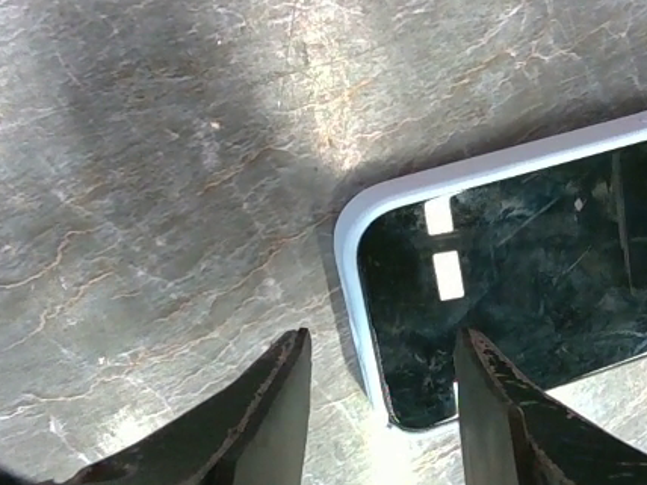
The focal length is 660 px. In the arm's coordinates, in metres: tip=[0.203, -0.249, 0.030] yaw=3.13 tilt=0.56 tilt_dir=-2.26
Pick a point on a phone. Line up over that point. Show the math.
Phone: pixel (600, 240)
Where the gripper would land: (361, 315)
Gap right in the image ≈ 0.067 m
Gap up in the image ≈ 0.011 m
Image right, in the arm's axes = (cos(yaw), sin(yaw)) = (cos(3.13), sin(3.13)) = (-1.000, 0.012)
Image up, in the arm's axes = (-sin(yaw), cos(yaw)) = (-0.012, -1.000)
Move = gap right · image right + gap up · image up = 0.067 · (-1.000, 0.012) + 0.011 · (-0.012, -1.000) = (-0.067, -0.010) m
Target = tip + move = (0.203, -0.249) + (-0.067, -0.010) = (0.136, -0.259) m
Distance to move = √((-0.067)² + (-0.010)²) = 0.068 m
Lined up before moving (within 0.02 m)? 0.068 ≥ 0.02, so no
